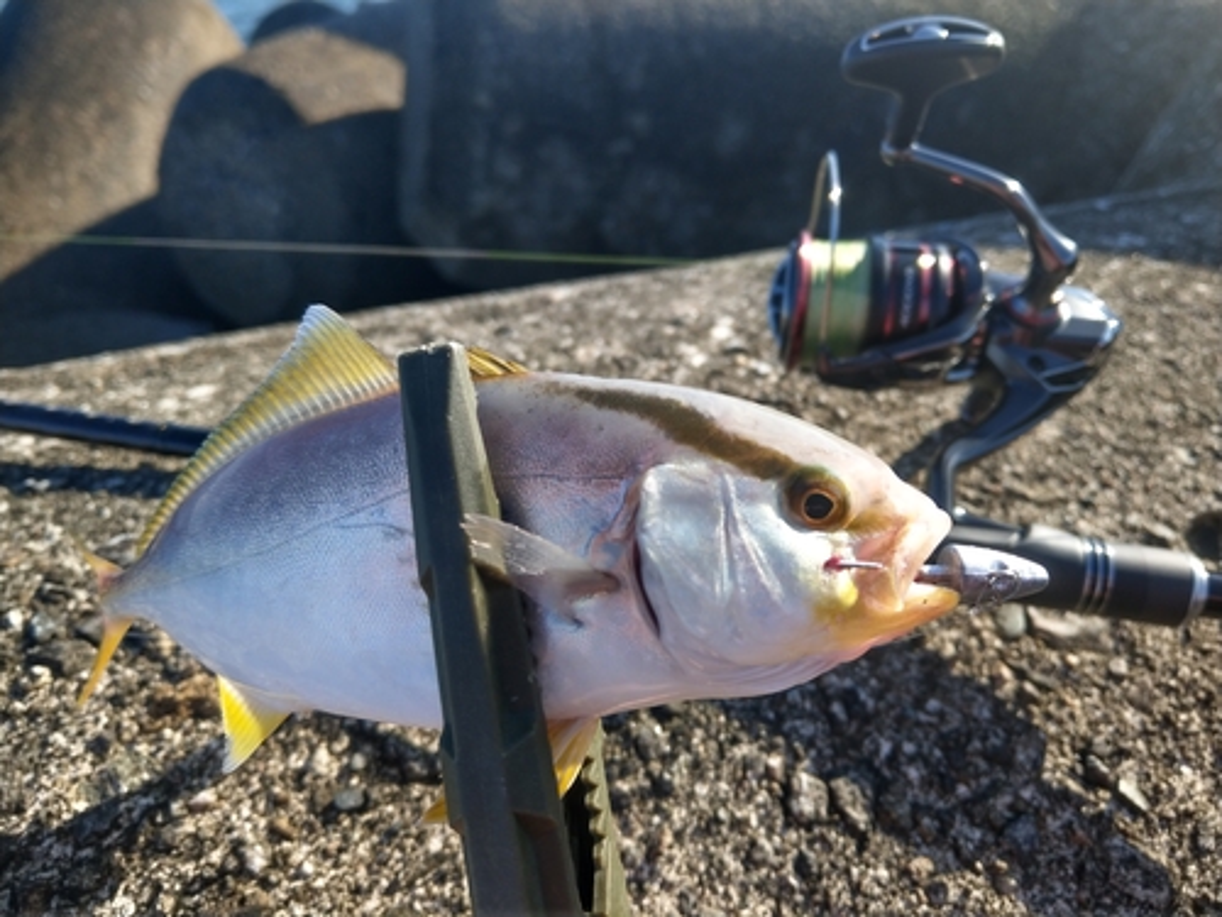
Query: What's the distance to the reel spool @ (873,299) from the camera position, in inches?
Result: 13.3 inches.
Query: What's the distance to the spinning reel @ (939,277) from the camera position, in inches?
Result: 13.4 inches.
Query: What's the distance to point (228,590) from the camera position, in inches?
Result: 9.3 inches.
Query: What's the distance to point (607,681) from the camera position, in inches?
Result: 8.4 inches.
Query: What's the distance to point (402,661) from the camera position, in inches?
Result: 8.7 inches.
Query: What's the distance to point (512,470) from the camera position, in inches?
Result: 8.7 inches.
